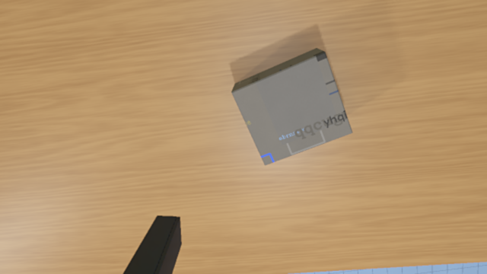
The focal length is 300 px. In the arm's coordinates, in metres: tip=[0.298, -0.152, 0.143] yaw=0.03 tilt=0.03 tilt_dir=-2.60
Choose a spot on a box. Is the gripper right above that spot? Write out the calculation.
Box: at (292, 106)
Spot straight below the gripper: (298, 117)
Error right in the picture ≈ -0.004 m
Error up in the picture ≈ 0.007 m
Picture right, in the arm's axes = (cos(yaw), sin(yaw)) = (cos(0.03), sin(0.03)) = (1.000, 0.030)
Picture up, in the arm's axes = (-sin(yaw), cos(yaw)) = (-0.030, 1.000)
Move = error right · picture right + error up · picture up = -0.004 · (1.000, 0.030) + 0.007 · (-0.030, 1.000) = (-0.004, 0.007) m
Goal = tip + move = (0.298, -0.152) + (-0.004, 0.007) = (0.294, -0.145) m
Length of the move = √((-0.004)² + 0.007²) = 0.008 m
Lined up (within 0.02 m)? 0.008 < 0.02, so yes
